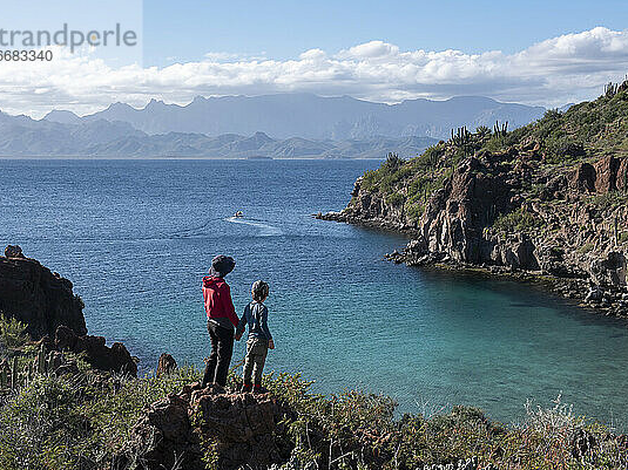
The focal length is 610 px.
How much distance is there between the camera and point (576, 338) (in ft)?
106

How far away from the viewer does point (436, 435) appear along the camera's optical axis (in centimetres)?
1257

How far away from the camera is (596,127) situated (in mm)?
64110

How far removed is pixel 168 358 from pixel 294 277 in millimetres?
26591

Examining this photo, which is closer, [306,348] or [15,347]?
[15,347]

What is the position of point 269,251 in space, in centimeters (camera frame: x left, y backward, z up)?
(434, -5906, -160)

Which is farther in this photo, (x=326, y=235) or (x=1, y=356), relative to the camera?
(x=326, y=235)

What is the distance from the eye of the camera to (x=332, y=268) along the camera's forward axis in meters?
50.6

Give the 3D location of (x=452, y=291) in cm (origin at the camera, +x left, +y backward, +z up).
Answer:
(-988, -4312, -402)

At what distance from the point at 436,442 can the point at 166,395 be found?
5.07m

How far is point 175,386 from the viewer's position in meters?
10.4

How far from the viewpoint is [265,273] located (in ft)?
161

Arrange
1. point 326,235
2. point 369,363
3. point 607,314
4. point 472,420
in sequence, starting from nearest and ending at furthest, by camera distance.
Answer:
point 472,420
point 369,363
point 607,314
point 326,235

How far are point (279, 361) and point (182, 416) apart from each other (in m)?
20.4

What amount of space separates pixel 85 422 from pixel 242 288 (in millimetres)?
32975

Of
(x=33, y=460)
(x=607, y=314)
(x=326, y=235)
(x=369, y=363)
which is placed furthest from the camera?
(x=326, y=235)

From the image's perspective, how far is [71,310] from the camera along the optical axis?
28.9 metres

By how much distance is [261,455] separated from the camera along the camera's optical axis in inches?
341

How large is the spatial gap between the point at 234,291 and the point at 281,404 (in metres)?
33.5

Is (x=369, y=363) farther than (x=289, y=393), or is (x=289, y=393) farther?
(x=369, y=363)

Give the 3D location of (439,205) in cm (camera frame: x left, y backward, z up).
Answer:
(-1135, -5464, 265)

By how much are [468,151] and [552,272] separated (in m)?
33.8

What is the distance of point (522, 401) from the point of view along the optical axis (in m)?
24.7
